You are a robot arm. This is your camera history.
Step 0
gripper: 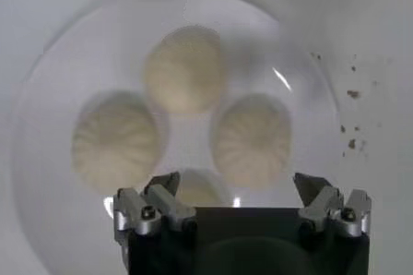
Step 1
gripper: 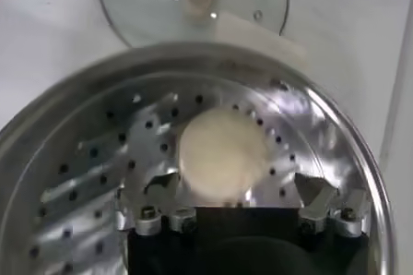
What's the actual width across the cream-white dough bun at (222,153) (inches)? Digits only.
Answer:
3.1
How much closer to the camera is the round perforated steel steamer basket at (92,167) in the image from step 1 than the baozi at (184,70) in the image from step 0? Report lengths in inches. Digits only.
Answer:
2.3
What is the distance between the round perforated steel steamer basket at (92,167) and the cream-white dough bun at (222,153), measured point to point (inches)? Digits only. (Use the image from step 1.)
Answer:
4.2
